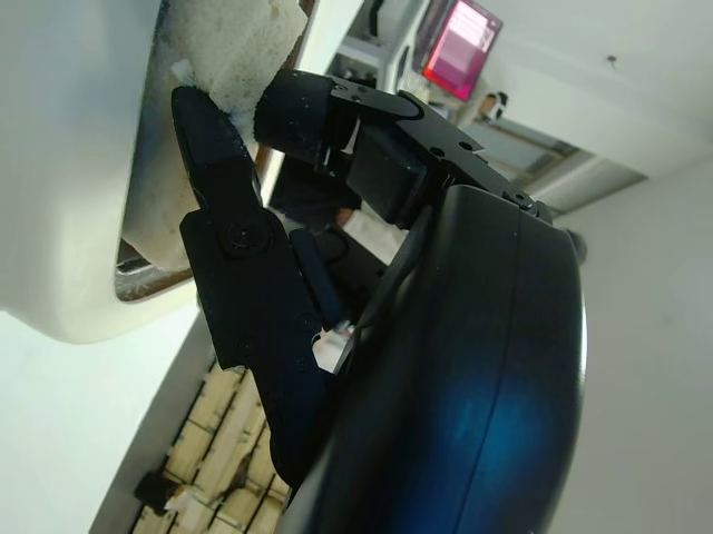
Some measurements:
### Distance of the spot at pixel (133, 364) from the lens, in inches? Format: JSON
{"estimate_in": 17.7}

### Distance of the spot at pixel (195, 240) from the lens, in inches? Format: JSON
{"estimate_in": 3.0}

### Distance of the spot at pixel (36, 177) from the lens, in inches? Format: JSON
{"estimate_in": 3.4}

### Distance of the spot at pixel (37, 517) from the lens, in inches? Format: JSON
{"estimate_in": 15.1}

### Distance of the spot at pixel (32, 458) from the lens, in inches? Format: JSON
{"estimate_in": 13.4}

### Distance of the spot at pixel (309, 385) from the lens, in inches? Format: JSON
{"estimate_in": 2.6}

